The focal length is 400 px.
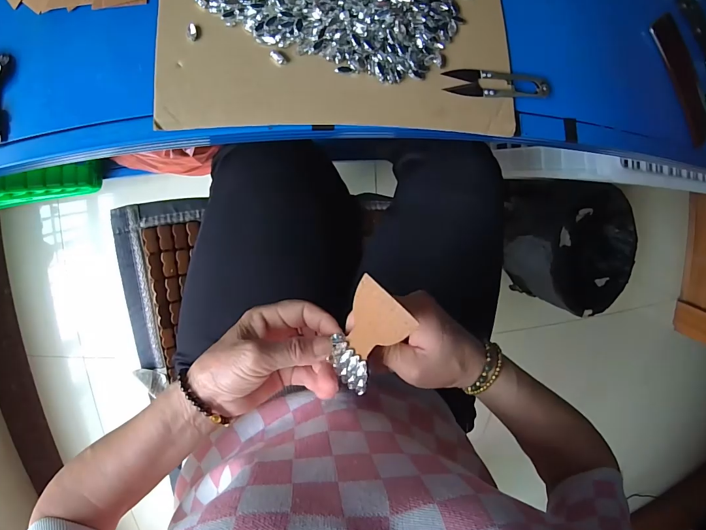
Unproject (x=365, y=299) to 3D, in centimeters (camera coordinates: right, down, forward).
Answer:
(0.8, 2.2, 26.0)

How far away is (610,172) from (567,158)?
0.12 meters

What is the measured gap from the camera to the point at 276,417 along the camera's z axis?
1.002ft

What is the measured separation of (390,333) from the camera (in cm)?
25.2

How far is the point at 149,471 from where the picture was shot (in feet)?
0.83

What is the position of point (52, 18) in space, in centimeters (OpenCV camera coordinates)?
(-24.1, -21.5, 21.8)

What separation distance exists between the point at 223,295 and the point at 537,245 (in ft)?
2.15

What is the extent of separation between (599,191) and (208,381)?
0.94 metres

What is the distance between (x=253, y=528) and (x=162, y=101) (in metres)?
0.29

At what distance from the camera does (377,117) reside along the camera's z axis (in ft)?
0.93

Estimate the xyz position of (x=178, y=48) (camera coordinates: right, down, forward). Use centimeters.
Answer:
(-12.4, -16.5, 24.9)

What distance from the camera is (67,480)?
0.22 meters

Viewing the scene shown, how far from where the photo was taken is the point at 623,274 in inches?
32.55

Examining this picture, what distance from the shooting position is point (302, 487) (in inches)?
7.74

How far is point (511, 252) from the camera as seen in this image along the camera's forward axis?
0.88 metres

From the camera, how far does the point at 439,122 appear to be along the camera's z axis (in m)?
0.29
